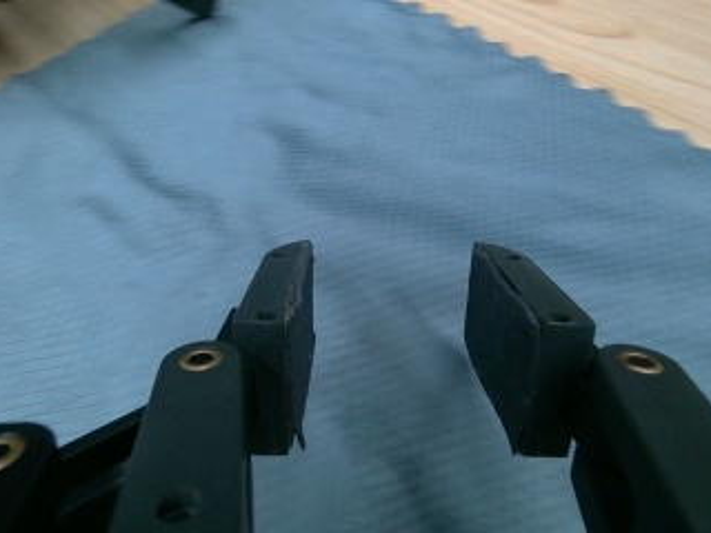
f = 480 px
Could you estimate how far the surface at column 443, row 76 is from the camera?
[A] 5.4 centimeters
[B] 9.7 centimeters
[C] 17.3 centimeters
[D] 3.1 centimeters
[C]
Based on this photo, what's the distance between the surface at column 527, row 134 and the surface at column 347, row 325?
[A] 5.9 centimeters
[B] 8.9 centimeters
[B]
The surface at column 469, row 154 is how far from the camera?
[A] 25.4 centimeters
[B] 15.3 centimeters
[B]
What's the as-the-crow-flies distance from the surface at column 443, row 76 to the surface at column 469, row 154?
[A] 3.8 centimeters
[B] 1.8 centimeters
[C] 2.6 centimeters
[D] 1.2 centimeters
[A]
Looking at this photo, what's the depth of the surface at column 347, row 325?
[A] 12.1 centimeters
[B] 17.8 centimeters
[A]
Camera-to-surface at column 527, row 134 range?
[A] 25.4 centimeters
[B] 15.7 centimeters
[B]
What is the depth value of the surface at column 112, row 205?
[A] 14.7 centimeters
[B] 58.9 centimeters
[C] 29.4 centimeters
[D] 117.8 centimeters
[A]
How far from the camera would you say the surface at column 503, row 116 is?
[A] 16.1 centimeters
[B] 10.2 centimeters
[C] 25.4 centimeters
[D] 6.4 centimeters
[A]
